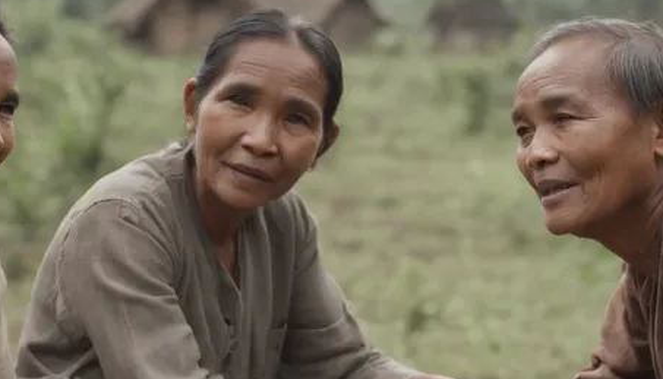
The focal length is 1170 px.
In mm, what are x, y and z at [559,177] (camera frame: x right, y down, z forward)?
(533, -27, 2748)

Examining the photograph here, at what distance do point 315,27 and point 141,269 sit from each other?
31.0 inches

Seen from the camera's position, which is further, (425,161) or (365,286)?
(425,161)

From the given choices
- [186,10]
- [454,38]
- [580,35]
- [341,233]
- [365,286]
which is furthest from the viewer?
[454,38]

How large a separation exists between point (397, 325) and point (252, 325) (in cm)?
358

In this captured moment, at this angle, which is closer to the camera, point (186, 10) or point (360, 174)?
point (360, 174)

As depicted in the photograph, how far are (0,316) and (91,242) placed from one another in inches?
11.8

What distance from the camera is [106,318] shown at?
2.78 metres

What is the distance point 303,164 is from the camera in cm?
300

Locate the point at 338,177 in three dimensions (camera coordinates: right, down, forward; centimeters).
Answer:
(8, -12, 1227)

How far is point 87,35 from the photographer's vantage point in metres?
30.0

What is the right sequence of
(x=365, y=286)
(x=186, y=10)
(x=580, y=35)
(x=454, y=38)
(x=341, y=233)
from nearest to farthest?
(x=580, y=35) → (x=365, y=286) → (x=341, y=233) → (x=186, y=10) → (x=454, y=38)

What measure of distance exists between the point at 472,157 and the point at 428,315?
714 cm

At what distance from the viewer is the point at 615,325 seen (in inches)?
128

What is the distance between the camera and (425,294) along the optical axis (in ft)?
24.3

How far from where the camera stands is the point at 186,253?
300 centimetres

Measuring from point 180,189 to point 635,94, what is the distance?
1.16m

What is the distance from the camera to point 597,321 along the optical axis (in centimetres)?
691

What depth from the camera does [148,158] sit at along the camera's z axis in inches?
120

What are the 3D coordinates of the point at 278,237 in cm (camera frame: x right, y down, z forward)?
(-15, 13, 327)

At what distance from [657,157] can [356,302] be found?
15.3 ft

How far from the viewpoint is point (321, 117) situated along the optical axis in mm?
3027

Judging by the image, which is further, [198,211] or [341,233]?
[341,233]
